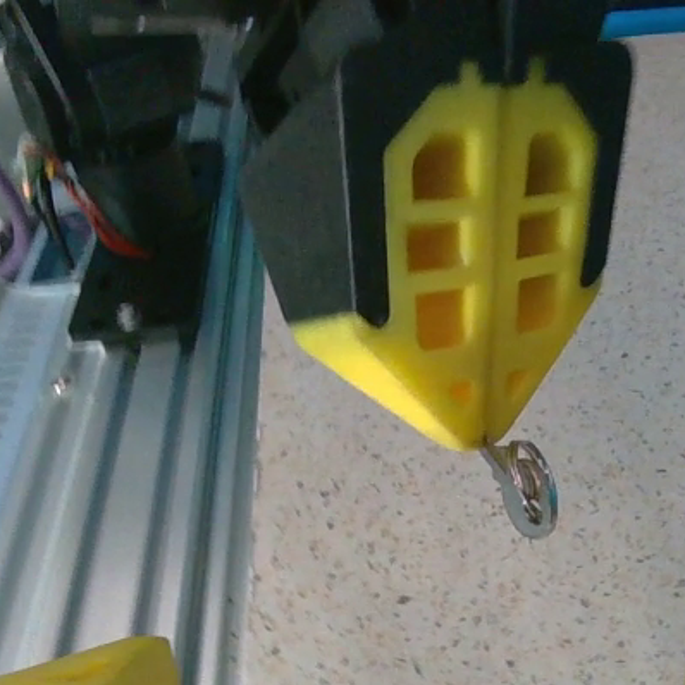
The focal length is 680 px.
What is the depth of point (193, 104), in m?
0.359
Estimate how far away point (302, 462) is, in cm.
31.9
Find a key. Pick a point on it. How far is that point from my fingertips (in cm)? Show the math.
Where the fingertips would meet: at (430, 670), depth ≈ 9.3 cm
Key: at (524, 484), depth ≈ 11.8 cm
Forward = object depth − fingertip depth = 11.8 − 9.3 = 2.5 cm
Right of the fingertips ≈ 1.7 cm
Down from the fingertips ≈ -2.3 cm
Distance = √(forward² + right² + down²) = √(2.5² + 1.7² + (-2.3)²) = 3.8 cm
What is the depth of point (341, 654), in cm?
26.1
